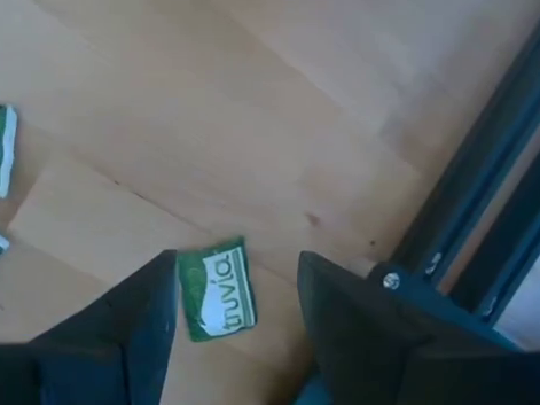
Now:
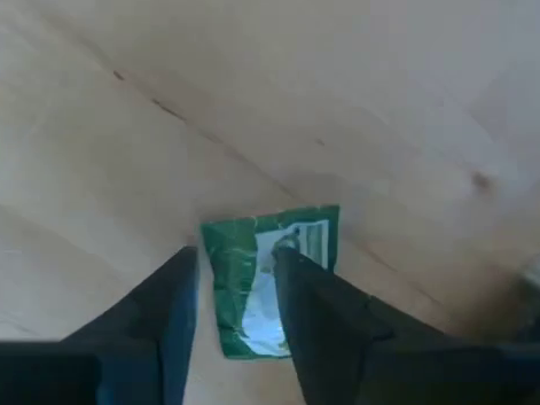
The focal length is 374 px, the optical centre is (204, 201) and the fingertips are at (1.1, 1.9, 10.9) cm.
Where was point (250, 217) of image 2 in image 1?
[198, 249]
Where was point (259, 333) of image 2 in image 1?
[211, 320]
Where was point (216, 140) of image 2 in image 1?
[169, 210]
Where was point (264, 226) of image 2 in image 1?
[206, 254]
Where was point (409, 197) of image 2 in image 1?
[278, 231]
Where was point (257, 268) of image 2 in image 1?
[207, 279]
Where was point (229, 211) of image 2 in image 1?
[184, 248]
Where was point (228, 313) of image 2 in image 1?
[192, 309]
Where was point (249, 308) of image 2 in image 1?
[204, 304]
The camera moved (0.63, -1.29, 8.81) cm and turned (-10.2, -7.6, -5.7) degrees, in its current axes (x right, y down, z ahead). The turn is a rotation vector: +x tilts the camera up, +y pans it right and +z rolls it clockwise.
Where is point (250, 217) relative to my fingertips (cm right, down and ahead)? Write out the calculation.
In image 1: (198, 249)
Lens distortion: small
With the camera's turn undone = (198, 249) rotated by (10.2, 7.6, 5.7) degrees = (246, 184)
Shift in y = 184 - 217 = -33 px
Pixels from centre = 184 - 201 = -17 px
Depth = (focal length * move down - pixels from centre * move ahead) / shift = (374 * (-1.29) - (-17) * 8.81) / (-33) = (-482.46 - (-149.77)) / (-33) = -332.69 / (-33) = 10.1 cm
Right of the camera = (x - centre x) * depth / focal length = (250 - 204) * 10.1 / 374 = 1.2 cm
Down from the camera = (y - centre y) * depth / focal length = (217 - 201) * 10.1 / 374 = 0.4 cm
Offset = (right, down, depth) - fingertips = (1.2, 0.4, 10.1) - (1.1, 1.9, 10.9) = (0.1, -1.5, -0.8) cm
Between the fingers? maybe
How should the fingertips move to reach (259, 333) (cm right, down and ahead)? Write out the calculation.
In image 1: (211, 320)
Lens distortion: small
With the camera's turn undone = (211, 320) rotated by (10.2, 7.6, 5.7) degrees = (252, 253)
Shift in y = 253 - 333 = -80 px
Pixels from centre = 253 - 201 = 52 px
Depth = (focal length * move down - pixels from centre * move ahead) / shift = (374 * (-1.29) - 52 * 8.81) / (-80) = (-482.46 - 458.12) / (-80) = -940.58 / (-80) = 11.8 cm
Right of the camera = (x - centre x) * depth / focal length = (259 - 204) * 11.8 / 374 = 1.7 cm
Down from the camera = (y - centre y) * depth / focal length = (333 - 201) * 11.8 / 374 = 4.2 cm
Offset = (right, down, depth) - fingertips = (1.7, 4.2, 11.8) - (1.1, 1.9, 10.9) = (0.6, 2.3, 0.9) cm
Between the fingers? no
